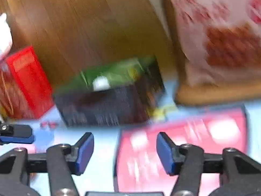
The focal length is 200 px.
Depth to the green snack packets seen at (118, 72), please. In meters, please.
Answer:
0.449 m
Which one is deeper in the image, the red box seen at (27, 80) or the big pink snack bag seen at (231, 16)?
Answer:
the red box
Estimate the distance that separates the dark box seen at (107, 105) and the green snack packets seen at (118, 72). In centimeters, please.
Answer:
11.4 cm
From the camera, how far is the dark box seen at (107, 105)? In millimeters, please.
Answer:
357 mm
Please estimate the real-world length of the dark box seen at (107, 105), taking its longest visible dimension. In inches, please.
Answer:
9.3 in
